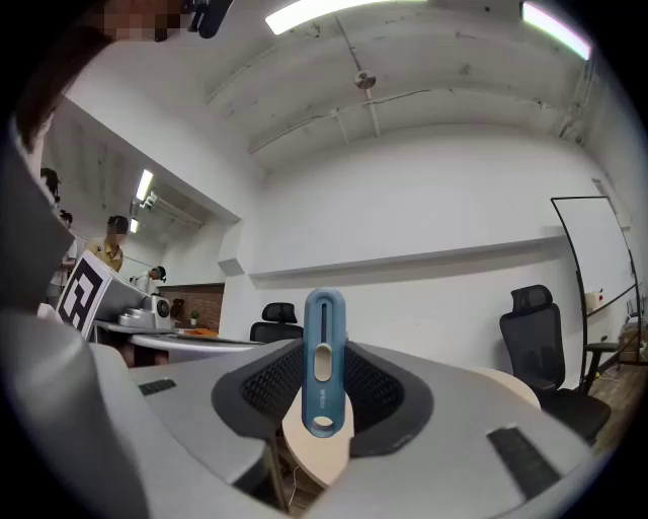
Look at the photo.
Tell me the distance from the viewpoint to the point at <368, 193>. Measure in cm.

127.5 centimetres

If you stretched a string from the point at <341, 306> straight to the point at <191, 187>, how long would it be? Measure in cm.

178.9 centimetres

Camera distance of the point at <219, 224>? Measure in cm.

229.8 centimetres

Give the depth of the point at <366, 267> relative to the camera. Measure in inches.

48.1 inches

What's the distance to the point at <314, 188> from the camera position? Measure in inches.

61.4 inches

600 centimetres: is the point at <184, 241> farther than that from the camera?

no

